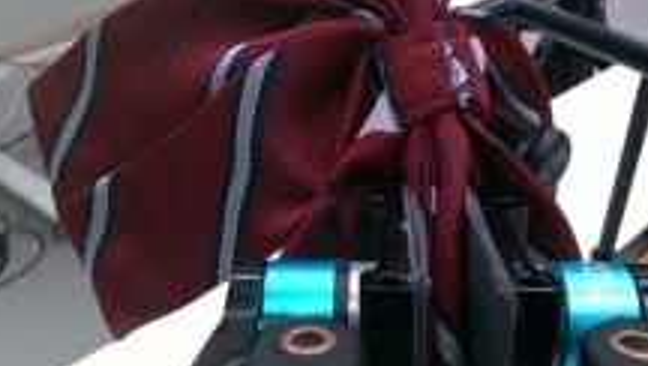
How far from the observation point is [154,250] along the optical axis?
12.5cm

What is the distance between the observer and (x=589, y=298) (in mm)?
76

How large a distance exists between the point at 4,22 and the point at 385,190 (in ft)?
5.592

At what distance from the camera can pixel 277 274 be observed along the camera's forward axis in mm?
85

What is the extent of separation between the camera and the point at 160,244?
0.407 ft

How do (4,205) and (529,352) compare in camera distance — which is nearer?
(529,352)

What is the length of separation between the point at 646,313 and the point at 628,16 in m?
2.360

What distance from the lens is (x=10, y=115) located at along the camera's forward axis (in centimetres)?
196.2

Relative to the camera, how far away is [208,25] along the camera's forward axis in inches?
4.16

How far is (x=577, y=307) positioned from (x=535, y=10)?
4.41 inches

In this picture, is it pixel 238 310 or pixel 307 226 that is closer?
pixel 238 310

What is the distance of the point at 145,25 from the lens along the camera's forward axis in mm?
108

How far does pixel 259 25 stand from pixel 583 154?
0.367 m

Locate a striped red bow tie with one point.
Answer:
[337,76]

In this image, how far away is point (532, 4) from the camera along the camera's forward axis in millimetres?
168

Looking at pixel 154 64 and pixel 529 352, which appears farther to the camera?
pixel 154 64

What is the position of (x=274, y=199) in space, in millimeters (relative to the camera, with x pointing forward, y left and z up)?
(112, 8, -3)

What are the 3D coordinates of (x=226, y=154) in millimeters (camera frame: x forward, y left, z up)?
(107, 15, 4)
